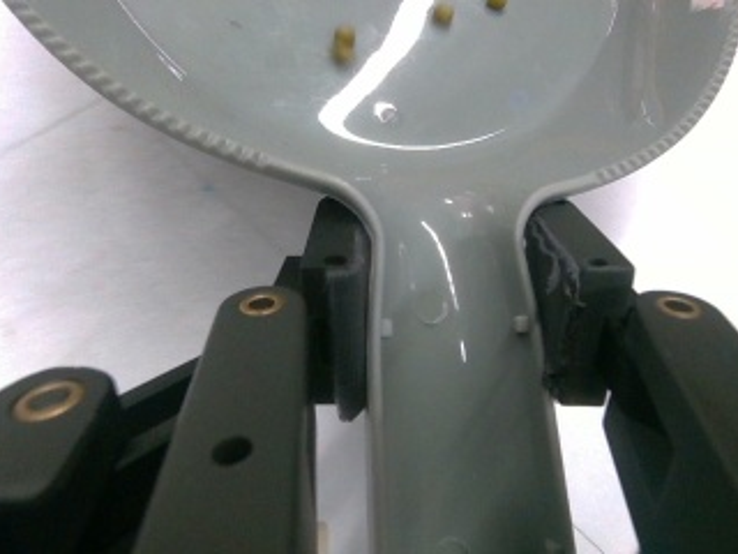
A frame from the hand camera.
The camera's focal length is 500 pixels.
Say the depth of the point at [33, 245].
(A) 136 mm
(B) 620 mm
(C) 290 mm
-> A
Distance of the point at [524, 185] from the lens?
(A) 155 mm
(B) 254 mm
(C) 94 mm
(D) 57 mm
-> C
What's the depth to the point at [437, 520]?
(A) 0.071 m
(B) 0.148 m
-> A
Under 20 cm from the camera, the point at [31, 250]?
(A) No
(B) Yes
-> B
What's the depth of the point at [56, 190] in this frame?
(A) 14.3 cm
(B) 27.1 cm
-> A
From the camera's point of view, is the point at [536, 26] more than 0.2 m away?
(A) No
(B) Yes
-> A
